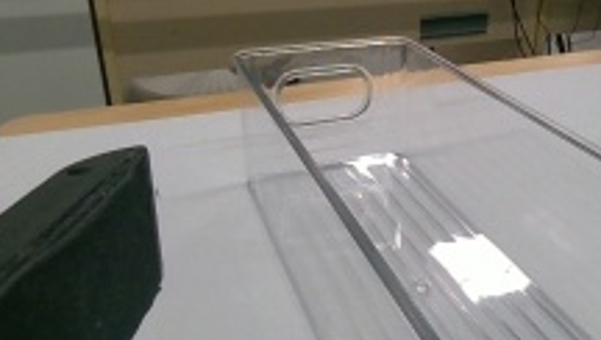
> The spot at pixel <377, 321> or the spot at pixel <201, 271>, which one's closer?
the spot at pixel <377, 321>
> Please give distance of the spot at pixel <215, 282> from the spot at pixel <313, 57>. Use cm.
12.9 centimeters
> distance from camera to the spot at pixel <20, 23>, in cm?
133.3 centimeters
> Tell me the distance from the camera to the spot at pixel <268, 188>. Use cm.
28.5 centimeters
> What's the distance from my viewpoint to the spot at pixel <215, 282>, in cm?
26.6 centimeters
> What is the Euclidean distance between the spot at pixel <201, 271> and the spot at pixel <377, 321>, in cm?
10.8 centimeters
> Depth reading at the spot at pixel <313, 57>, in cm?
32.2 centimeters
